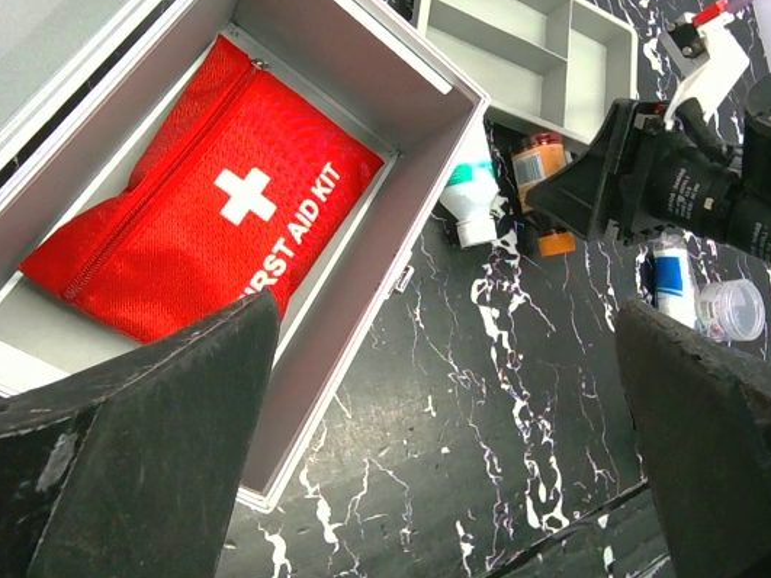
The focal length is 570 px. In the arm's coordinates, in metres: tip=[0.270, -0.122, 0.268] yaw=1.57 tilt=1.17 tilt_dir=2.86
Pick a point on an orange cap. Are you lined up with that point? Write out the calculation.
Orange cap: pixel (558, 243)
Going straight down, the gripper lands at: (234, 338)
Error right in the image ≈ 0.237 m
Error up in the image ≈ 0.079 m
Image right, in the arm's axes = (cos(yaw), sin(yaw)) = (cos(1.57), sin(1.57)) = (0.001, 1.000)
Image up, in the arm's axes = (-sin(yaw), cos(yaw)) = (-1.000, 0.001)
Move = error right × image right + error up × image up = 0.237 × (0.001, 1.000) + 0.079 × (-1.000, 0.001) = (-0.079, 0.237) m
Goal = tip + move = (0.270, -0.122) + (-0.079, 0.237) = (0.191, 0.115) m
Distance to move = √((-0.079)² + 0.237²) = 0.250 m
Lined up (within 0.02 m)? 0.250 ≥ 0.02, so no
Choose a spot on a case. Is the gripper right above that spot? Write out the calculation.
Case: pixel (552, 58)
Going straight down, the gripper lands at: (234, 338)
Error right in the image ≈ 0.242 m
Error up in the image ≈ 0.247 m
Image right, in the arm's axes = (cos(yaw), sin(yaw)) = (cos(1.57), sin(1.57)) = (0.001, 1.000)
Image up, in the arm's axes = (-sin(yaw), cos(yaw)) = (-1.000, 0.001)
Move = error right × image right + error up × image up = 0.242 × (0.001, 1.000) + 0.247 × (-1.000, 0.001) = (-0.247, 0.242) m
Goal = tip + move = (0.270, -0.122) + (-0.247, 0.242) = (0.023, 0.120) m
Distance to move = √((-0.247)² + 0.242²) = 0.346 m
Lined up (within 0.02 m)? 0.346 ≥ 0.02, so no
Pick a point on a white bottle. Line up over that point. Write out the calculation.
White bottle: pixel (471, 189)
Going straight down, the gripper lands at: (234, 338)
Error right in the image ≈ 0.150 m
Error up in the image ≈ 0.110 m
Image right, in the arm's axes = (cos(yaw), sin(yaw)) = (cos(1.57), sin(1.57)) = (0.001, 1.000)
Image up, in the arm's axes = (-sin(yaw), cos(yaw)) = (-1.000, 0.001)
Move = error right × image right + error up × image up = 0.150 × (0.001, 1.000) + 0.110 × (-1.000, 0.001) = (-0.110, 0.150) m
Goal = tip + move = (0.270, -0.122) + (-0.110, 0.150) = (0.160, 0.028) m
Distance to move = √((-0.110)² + 0.150²) = 0.186 m
Lined up before moving (within 0.02 m)? 0.186 ≥ 0.02, so no
